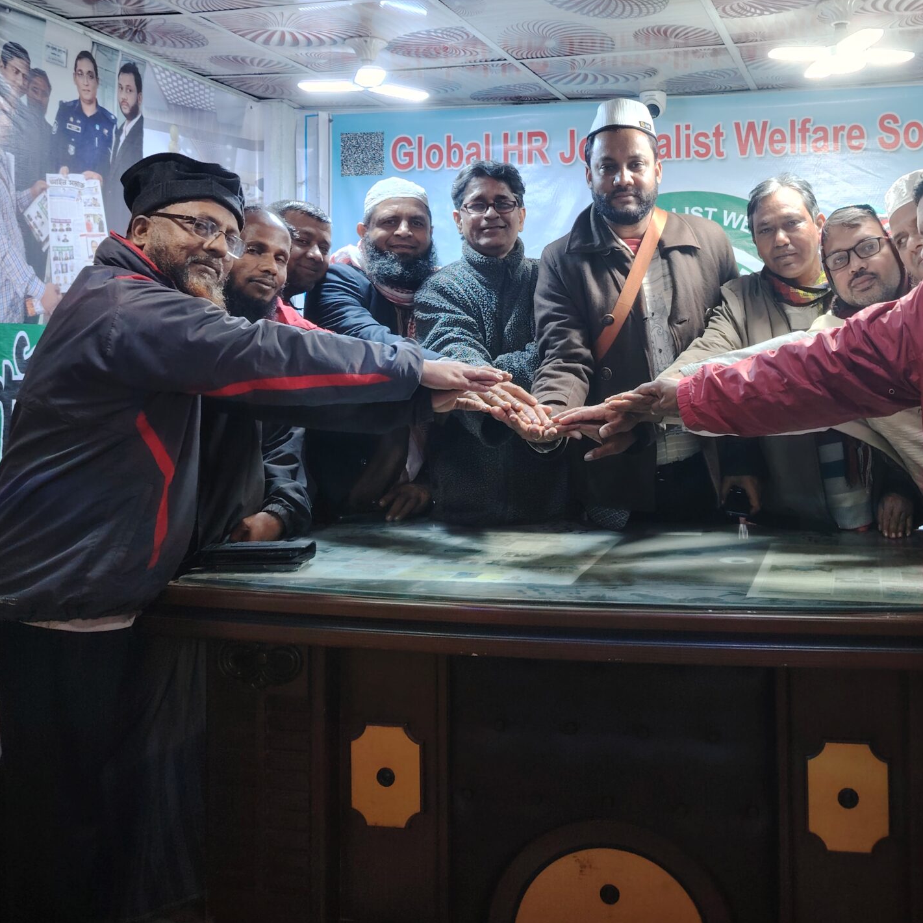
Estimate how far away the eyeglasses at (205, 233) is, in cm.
205.5
